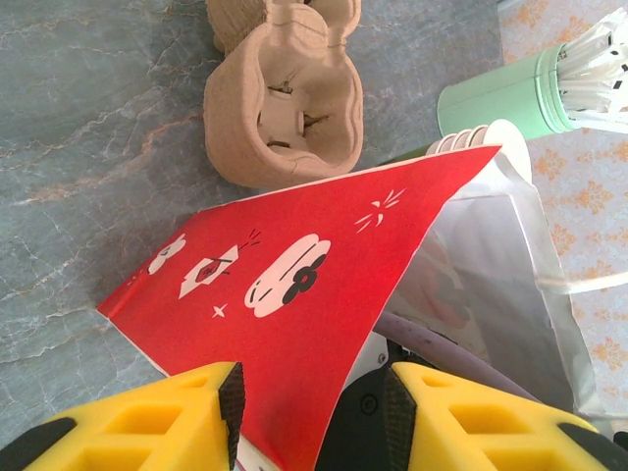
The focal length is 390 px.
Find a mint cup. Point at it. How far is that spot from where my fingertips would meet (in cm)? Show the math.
Where the fingertips would meet: pixel (314, 379), depth ≈ 9.4 cm
Mint cup: pixel (517, 92), depth ≈ 46.8 cm
Forward = object depth - fingertip depth = 46.8 - 9.4 = 37.4 cm
Right of the fingertips ≈ 25.3 cm
Down from the fingertips ≈ -21.0 cm
Straight-line distance = √(forward² + right² + down²) = √(37.4² + 25.3² + (-21.0)²) = 49.8 cm
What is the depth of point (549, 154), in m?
0.72
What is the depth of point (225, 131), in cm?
26.3
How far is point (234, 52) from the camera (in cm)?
26.1
